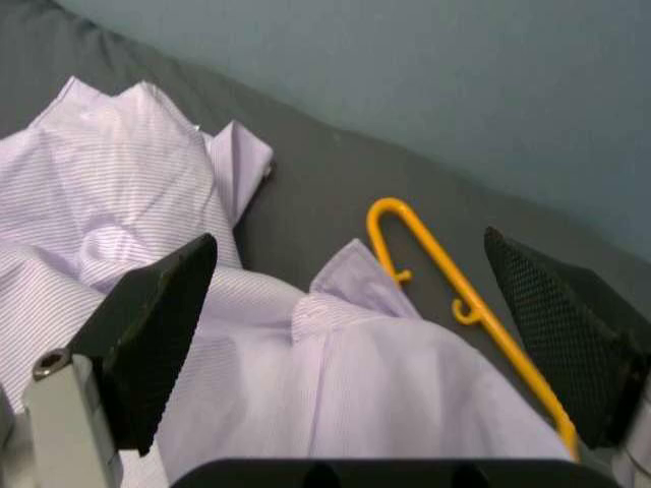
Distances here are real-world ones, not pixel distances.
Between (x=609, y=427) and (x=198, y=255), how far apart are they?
111 mm

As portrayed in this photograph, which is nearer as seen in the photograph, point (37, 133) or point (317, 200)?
point (37, 133)

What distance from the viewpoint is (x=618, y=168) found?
349mm

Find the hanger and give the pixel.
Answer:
(459, 305)

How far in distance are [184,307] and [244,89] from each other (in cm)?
42.5

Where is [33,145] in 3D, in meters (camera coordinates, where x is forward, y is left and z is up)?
(0.229, 0.203, 0.053)

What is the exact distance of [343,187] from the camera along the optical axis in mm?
377

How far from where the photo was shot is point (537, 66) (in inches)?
13.00

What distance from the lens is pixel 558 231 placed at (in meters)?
0.39

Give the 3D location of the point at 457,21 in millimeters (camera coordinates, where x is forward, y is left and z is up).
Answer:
(337, -138, 173)

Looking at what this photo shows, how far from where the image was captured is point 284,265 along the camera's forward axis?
31.3 centimetres

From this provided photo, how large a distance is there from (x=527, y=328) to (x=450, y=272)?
22.5 centimetres

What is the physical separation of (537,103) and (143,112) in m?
0.38

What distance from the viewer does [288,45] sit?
41.8 cm

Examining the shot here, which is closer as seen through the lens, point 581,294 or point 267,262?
point 581,294

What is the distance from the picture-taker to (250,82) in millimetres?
466

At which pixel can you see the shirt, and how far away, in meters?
[132,203], 0.222 meters

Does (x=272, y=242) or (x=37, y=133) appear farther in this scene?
(x=272, y=242)

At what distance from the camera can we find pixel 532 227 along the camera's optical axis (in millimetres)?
384
